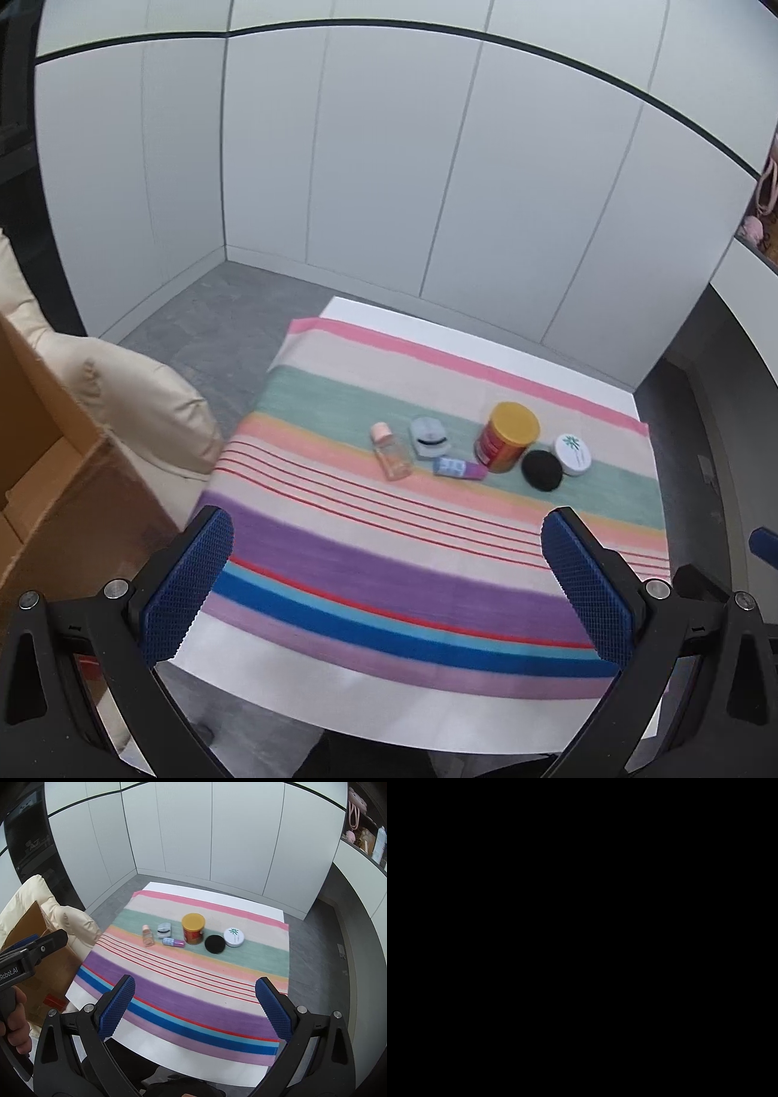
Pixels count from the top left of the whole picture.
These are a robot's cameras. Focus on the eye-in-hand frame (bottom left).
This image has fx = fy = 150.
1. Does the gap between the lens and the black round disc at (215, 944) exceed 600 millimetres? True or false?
False
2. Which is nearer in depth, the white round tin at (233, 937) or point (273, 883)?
The white round tin at (233, 937)
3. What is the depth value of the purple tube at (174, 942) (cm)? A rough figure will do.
Roughly 38 centimetres
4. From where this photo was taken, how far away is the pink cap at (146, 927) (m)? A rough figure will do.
Roughly 0.40 metres
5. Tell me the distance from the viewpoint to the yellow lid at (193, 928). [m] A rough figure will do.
Roughly 0.35 metres
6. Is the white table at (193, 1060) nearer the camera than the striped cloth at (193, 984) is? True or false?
True
